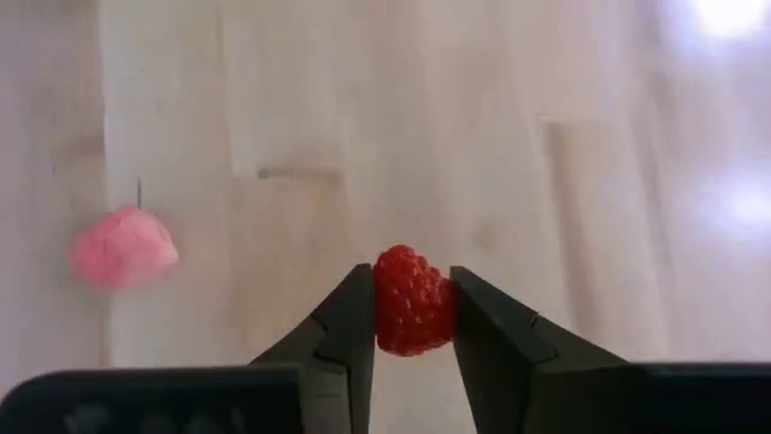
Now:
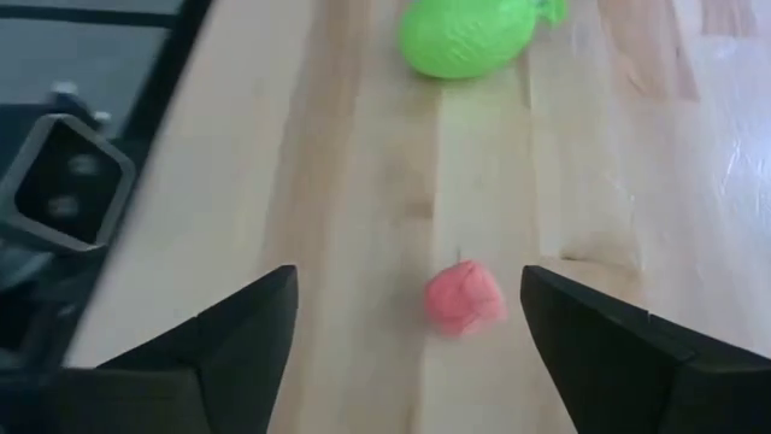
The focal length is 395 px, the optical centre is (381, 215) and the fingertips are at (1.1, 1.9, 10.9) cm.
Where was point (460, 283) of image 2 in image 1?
[106, 238]
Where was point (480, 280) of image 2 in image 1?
[128, 230]
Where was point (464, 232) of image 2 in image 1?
[144, 162]
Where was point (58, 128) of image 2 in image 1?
out of view
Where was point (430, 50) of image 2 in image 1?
out of view
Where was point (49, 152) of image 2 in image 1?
out of view
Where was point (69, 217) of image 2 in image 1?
out of view
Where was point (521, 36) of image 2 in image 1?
out of view
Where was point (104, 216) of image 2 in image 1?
out of view
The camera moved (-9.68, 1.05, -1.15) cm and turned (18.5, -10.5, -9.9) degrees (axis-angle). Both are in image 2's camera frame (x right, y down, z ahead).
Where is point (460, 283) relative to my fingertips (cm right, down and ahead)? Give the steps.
In image 1: (106, 238)
Lens distortion: small
With the camera's turn undone = (106, 238) rotated by (-18.5, 10.5, 9.9) degrees = (181, 322)
Parallax in x = 181 - 460 = -279 px
Pixels from centre = 181 - 381 = -200 px
Depth = (focal length * move right - pixels from centre * move ahead) / parallax = (395 * (-9.68) - (-200) * (-1.15)) / (-279) = (-3823.6 - 230) / (-279) = -4053.6 / (-279) = 14.5 cm
Right of the camera = (x - centre x) * depth / focal length = (460 - 381) * 14.5 / 395 = 2.9 cm
Down from the camera = (y - centre y) * depth / focal length = (283 - 215) * 14.5 / 395 = 2.5 cm
Offset = (right, down, depth) - fingertips = (2.9, 2.5, 14.5) - (1.1, 1.9, 10.9) = (1.8, 0.6, 3.6) cm
Would closing now pinch that exact spot? no
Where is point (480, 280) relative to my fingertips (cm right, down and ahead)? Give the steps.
In image 1: (128, 230)
Lens distortion: small
With the camera's turn undone = (128, 230) rotated by (-18.5, 10.5, 9.9) degrees = (202, 319)
Parallax in x = 202 - 480 = -278 px
Pixels from centre = 202 - 381 = -179 px
Depth = (focal length * move right - pixels from centre * move ahead) / parallax = (395 * (-9.68) - (-179) * (-1.15)) / (-278) = (-3823.6 - 205.85) / (-278) = -4029.45 / (-278) = 14.5 cm
Right of the camera = (x - centre x) * depth / focal length = (480 - 381) * 14.5 / 395 = 3.6 cm
Down from the camera = (y - centre y) * depth / focal length = (280 - 215) * 14.5 / 395 = 2.4 cm
Offset = (right, down, depth) - fingertips = (3.6, 2.4, 14.5) - (1.1, 1.9, 10.9) = (2.5, 0.5, 3.6) cm
Would closing now pinch that exact spot? no
